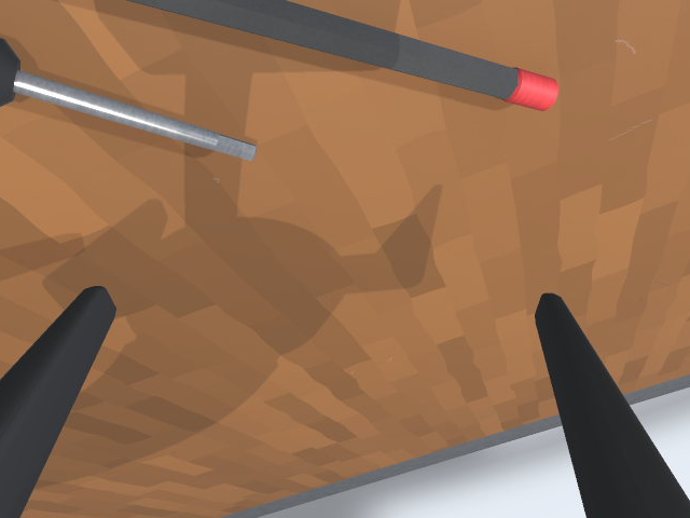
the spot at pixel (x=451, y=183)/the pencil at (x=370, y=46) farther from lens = spot at pixel (x=451, y=183)
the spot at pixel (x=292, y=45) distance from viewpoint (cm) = 12
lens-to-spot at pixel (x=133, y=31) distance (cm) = 11
